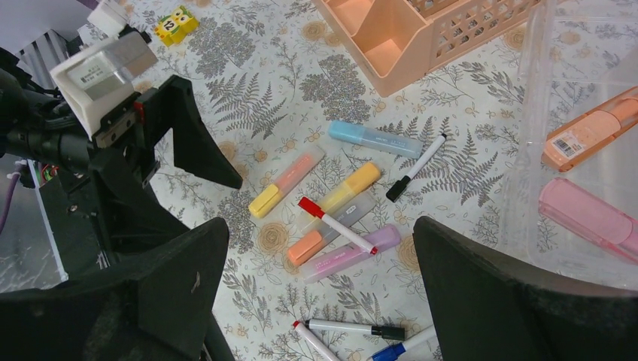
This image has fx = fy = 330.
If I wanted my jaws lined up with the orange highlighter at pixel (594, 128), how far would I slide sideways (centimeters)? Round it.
right 18cm

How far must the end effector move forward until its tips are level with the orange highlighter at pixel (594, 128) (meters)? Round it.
0.08m

